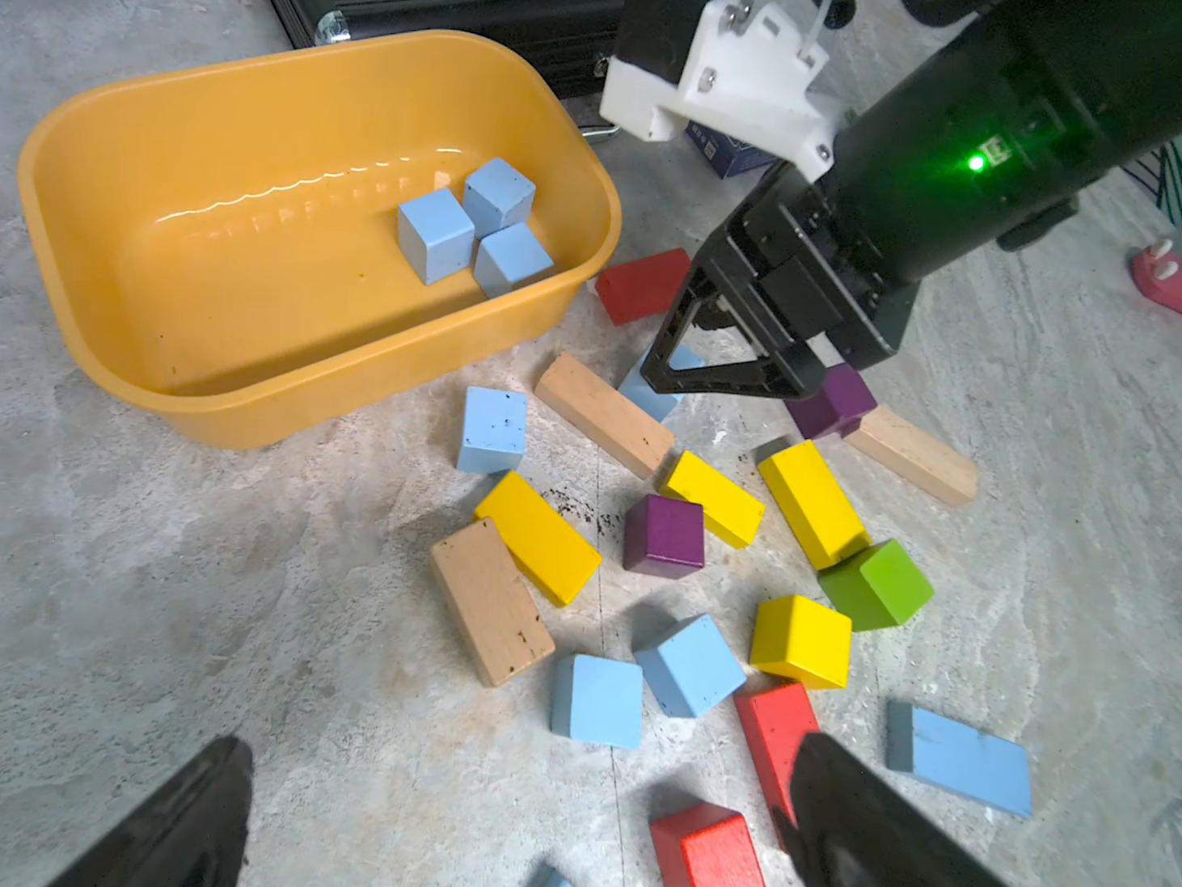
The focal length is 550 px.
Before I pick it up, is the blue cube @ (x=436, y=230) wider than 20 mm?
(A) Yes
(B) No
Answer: (A)
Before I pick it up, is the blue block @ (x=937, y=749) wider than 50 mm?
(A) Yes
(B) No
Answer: (B)
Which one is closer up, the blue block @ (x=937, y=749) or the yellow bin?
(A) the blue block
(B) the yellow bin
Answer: (A)
